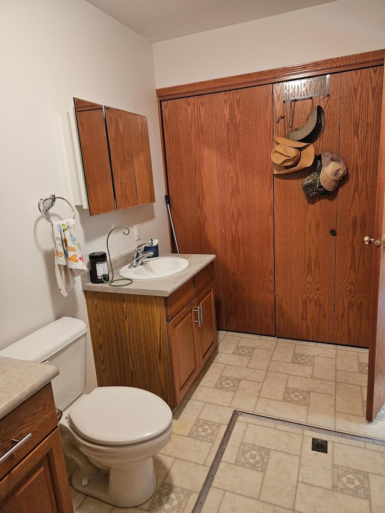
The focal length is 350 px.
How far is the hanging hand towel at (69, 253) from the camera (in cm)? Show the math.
Endpoints: (53, 221), (66, 296)
Actual span ≈ 37.4 cm
Span in pixels = sqrt((66 - 53)^2 + (296 - 221)^2) = 76 px
Distance from the camera = focal length * actual span / span in pixels = 350 * 37.4 / 76 = 172.2 cm
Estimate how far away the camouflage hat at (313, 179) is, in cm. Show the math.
Endpoints: (319, 155), (326, 195)
Actual span ≈ 28.7 cm
Span in pixels = sqrt((326 - 319)^2 + (195 - 155)^2) = 41 px
Distance from the camera = focal length * actual span / span in pixels = 350 * 28.7 / 41 = 245.0 cm
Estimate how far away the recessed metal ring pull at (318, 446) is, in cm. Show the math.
Endpoints: (311, 446), (327, 446)
Actual span ≈ 8.4 cm
Span in pixels = 327 - 311 = 16 px
Distance from the camera = focal length * actual span / span in pixels = 350 * 8.4 / 16 = 183.8 cm
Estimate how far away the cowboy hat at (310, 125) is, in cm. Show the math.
Endpoints: (288, 139), (322, 107)
Actual span ≈ 31.6 cm
Span in pixels = sqrt((322 - 288)^2 + (139 - 107)^2) = 47 px
Distance from the camera = focal length * actual span / span in pixels = 350 * 31.6 / 47 = 235.3 cm
